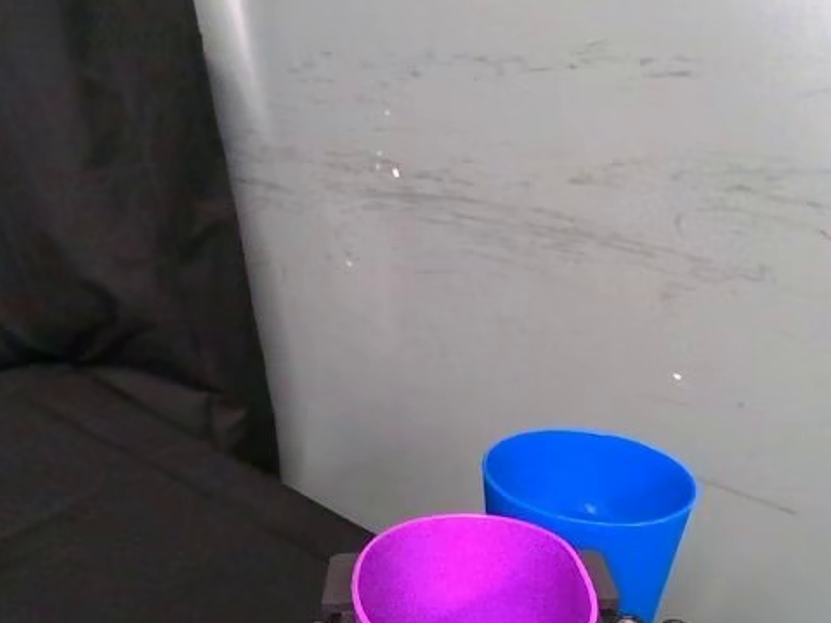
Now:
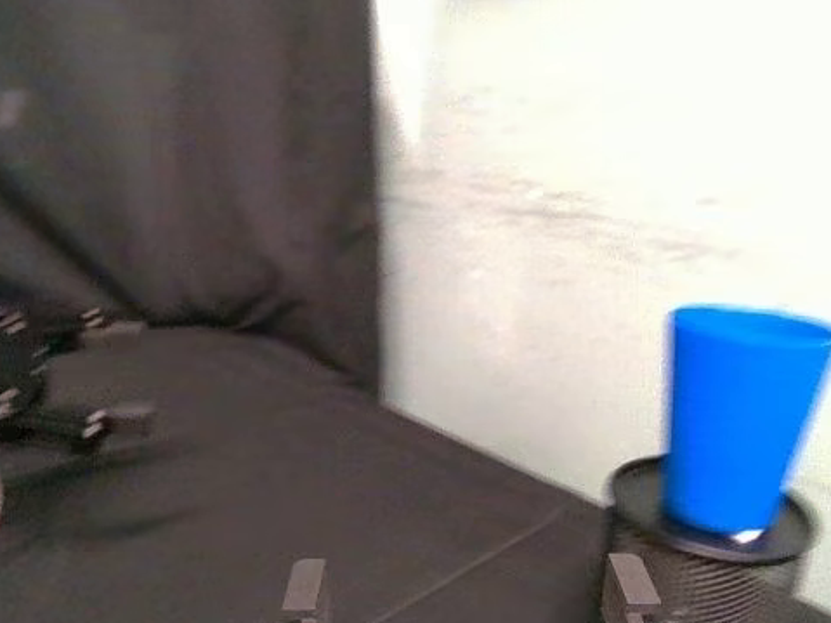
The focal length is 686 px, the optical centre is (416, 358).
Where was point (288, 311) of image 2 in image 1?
[134, 337]
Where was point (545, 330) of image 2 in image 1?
[427, 324]
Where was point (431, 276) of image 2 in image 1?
[302, 267]
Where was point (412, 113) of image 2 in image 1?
[253, 82]
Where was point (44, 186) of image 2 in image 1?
out of view
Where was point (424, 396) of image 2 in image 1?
[316, 394]
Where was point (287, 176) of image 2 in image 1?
[100, 185]
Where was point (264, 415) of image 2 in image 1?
[86, 502]
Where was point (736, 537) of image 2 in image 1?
out of view
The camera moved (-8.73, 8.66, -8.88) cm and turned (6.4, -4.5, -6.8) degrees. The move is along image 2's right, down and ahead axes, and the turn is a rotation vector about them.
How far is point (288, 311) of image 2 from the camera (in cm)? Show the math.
Match in image 1: (134, 337)
Lens distortion: small
With the camera's turn undone = (134, 337) rotated by (-6.4, 4.5, 6.8) degrees = (195, 384)
Shift in x = 195 − 288 = -93 px
Pixels from centre = 195 − 416 = -221 px
Depth = (focal length × move right − pixels from centre × move ahead) / shift = (686 × (-8.73) − (-221) × (-8.88)) / (-93) = (-5988.78 − 1962.48) / (-93) = -7951.26 / (-93) = 85.5 cm
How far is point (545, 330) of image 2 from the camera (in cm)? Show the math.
Match in image 1: (427, 324)
Lens distortion: small
With the camera's turn undone = (427, 324) rotated by (-6.4, 4.5, 6.8) degrees = (480, 405)
Shift in y = 405 − 330 = 75 px
Pixels from centre = 405 − 358 = 47 px
Depth = (focal length × move down − pixels from centre × move ahead) / shift = (686 × 8.66 − 47 × (-8.88)) / 75 = (5940.76 − (-417.36)) / 75 = 6358.12 / 75 = 84.8 cm
